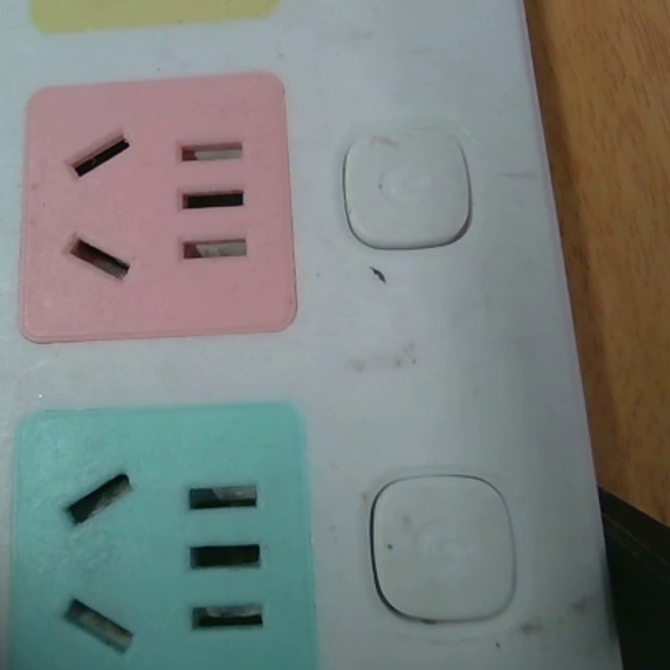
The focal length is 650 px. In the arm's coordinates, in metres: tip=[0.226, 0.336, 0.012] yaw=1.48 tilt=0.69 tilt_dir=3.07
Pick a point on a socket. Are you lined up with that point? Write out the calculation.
Socket: pixel (164, 558)
Going straight down, the gripper lands at: (260, 512)
Error right in the image ≈ -0.010 m
Error up in the image ≈ -0.002 m
Image right, in the arm's axes = (cos(yaw), sin(yaw)) = (cos(1.48), sin(1.48)) = (0.091, 0.996)
Image up, in the arm's axes = (-sin(yaw), cos(yaw)) = (-0.996, 0.091)
Move = error right × image right + error up × image up = -0.010 × (0.091, 0.996) + (-0.002) × (-0.996, 0.091) = (0.001, -0.010) m
New position = tip + move = (0.226, 0.336) + (0.001, -0.010) = (0.227, 0.326) m
Length of the move = √(0.001² + (-0.010)²) = 0.010 m
Lined up (within 0.02 m)? 0.010 < 0.02, so yes
